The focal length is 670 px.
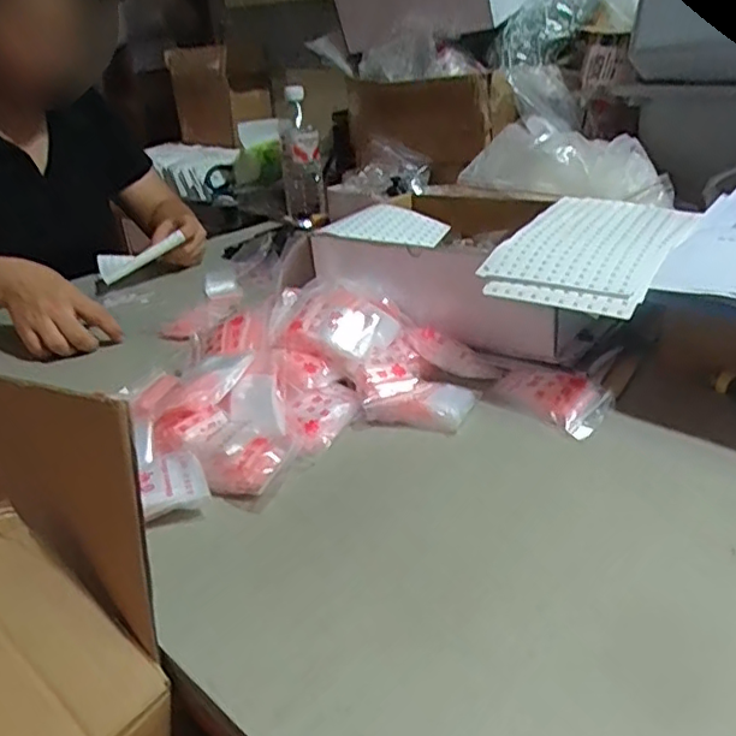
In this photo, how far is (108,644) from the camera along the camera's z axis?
1.239 ft

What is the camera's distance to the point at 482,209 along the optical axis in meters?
0.84

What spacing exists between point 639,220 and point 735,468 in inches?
10.89

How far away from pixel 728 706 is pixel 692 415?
28.8 cm

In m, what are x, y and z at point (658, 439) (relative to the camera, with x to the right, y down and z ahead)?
(0.233, 0.057, 0.536)

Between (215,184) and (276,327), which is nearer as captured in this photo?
(276,327)

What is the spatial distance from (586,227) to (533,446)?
238 mm

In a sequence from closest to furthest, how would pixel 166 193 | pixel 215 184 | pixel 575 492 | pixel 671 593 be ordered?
pixel 671 593
pixel 575 492
pixel 166 193
pixel 215 184

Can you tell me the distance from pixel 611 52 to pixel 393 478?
2.270 feet

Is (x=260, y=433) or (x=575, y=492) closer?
(x=575, y=492)

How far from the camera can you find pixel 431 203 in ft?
2.86

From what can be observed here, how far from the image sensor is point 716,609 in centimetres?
38.3

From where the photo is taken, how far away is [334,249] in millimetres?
745

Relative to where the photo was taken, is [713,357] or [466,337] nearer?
[713,357]

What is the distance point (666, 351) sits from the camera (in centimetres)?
62.2

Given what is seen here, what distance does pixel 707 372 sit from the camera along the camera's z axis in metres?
0.60

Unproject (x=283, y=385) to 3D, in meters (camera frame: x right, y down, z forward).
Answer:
(-0.074, 0.015, 0.588)

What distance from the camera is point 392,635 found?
380 mm

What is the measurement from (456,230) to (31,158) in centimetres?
65.4

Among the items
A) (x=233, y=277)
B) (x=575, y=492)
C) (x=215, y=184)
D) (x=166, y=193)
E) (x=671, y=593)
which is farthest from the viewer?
(x=215, y=184)

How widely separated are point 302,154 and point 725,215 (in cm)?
65.7

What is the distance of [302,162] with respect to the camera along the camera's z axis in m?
1.10

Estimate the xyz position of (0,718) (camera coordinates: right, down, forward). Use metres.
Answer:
(-0.192, 0.183, 0.350)
